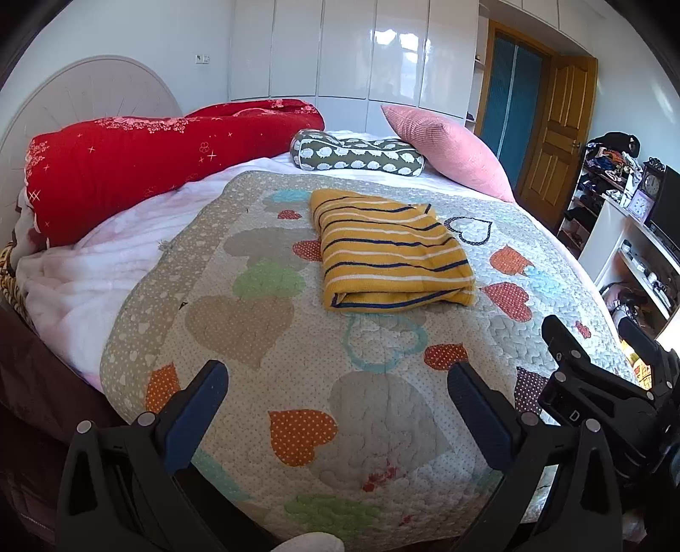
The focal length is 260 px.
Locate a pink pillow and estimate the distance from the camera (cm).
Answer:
(446, 148), 57.7 cm

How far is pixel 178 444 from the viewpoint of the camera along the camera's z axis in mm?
60

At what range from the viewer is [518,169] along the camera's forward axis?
2542 millimetres

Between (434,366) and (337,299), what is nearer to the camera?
(434,366)

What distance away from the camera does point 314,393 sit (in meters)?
0.222

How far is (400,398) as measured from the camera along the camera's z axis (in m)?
0.222

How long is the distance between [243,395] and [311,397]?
6.3cm

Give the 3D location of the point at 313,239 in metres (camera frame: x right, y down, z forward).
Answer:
(-0.040, -0.076, 0.427)

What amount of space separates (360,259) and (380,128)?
2112mm

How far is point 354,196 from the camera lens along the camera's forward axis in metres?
0.414

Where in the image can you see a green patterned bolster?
[357,154]

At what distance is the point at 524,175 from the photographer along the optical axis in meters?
2.425

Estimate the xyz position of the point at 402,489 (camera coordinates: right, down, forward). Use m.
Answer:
(0.056, 0.177, 0.170)

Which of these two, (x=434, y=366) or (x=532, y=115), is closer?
(x=434, y=366)

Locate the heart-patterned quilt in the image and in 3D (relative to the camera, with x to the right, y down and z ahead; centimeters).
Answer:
(264, 352), at (-7.3, 6.7, 24.8)

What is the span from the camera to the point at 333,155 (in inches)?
27.01

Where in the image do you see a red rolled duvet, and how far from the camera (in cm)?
(161, 148), 48.1 cm

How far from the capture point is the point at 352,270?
0.930 feet

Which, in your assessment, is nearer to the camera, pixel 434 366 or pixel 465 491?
pixel 465 491

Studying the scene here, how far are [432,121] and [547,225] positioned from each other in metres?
2.437

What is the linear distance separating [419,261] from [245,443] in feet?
0.917
